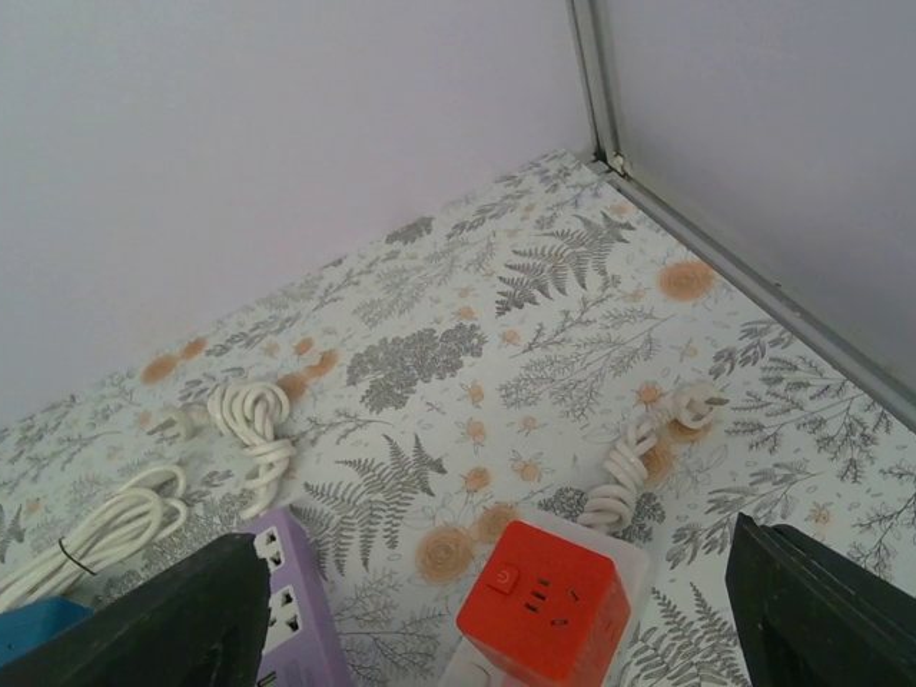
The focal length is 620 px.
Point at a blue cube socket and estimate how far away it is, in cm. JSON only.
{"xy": [16, 630], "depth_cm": 39.0}
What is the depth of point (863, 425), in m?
0.385
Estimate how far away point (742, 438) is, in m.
0.403
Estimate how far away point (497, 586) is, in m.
0.288
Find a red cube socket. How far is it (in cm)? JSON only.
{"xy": [543, 616], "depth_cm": 27.5}
